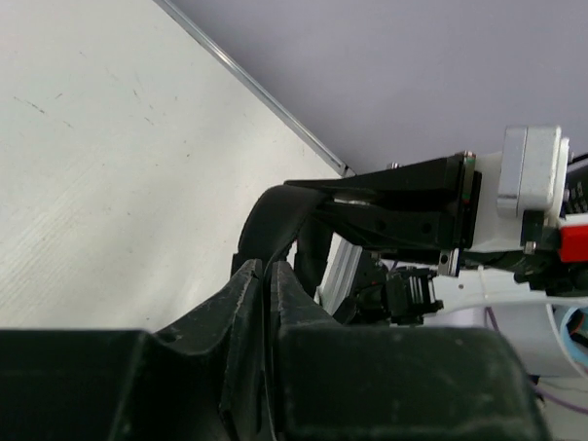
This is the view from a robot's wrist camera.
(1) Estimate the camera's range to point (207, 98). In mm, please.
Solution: 603
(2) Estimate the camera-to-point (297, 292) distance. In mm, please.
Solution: 104
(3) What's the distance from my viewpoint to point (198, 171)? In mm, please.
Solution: 552
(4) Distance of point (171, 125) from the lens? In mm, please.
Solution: 548
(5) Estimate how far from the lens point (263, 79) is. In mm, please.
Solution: 722
